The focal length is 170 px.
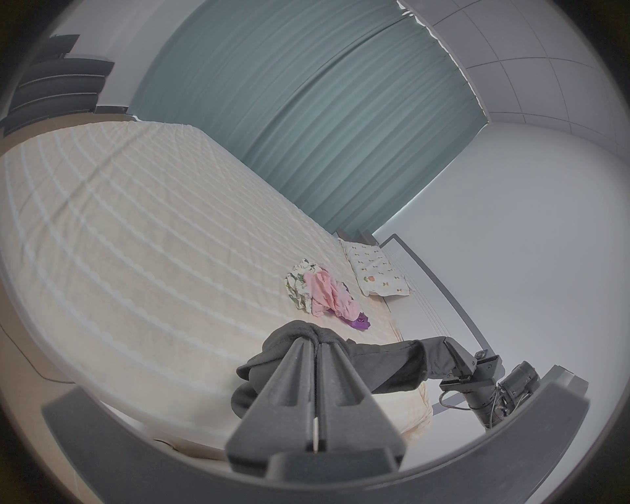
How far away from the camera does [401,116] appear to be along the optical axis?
51.47 inches

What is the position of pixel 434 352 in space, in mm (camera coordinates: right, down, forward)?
(172, 144, 189)

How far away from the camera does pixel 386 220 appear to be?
1943mm

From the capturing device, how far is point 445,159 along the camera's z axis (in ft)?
5.029

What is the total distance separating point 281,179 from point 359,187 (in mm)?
811

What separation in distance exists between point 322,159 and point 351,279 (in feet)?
3.862

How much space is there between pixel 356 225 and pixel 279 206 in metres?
1.123

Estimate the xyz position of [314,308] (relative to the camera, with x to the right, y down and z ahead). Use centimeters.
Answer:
(0.3, 20.2, 58.6)

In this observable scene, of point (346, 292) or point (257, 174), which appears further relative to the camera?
point (257, 174)

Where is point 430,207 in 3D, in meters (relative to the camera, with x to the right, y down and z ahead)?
(1.174, -0.445, 1.478)

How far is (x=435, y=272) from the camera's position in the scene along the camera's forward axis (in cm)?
110.3

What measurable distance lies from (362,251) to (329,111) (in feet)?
4.417

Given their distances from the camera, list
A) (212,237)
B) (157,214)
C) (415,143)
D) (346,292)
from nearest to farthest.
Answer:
(157,214) → (212,237) → (346,292) → (415,143)

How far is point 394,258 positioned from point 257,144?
1.669 meters

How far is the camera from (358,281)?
3.818 ft

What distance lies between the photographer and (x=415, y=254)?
1.338m

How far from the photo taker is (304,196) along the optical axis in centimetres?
173.3

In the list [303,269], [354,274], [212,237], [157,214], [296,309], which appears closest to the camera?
[157,214]

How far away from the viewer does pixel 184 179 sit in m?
0.541

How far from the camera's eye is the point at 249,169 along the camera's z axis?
1.209m

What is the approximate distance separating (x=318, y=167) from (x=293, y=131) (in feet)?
1.374

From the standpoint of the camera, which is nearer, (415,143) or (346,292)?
(346,292)
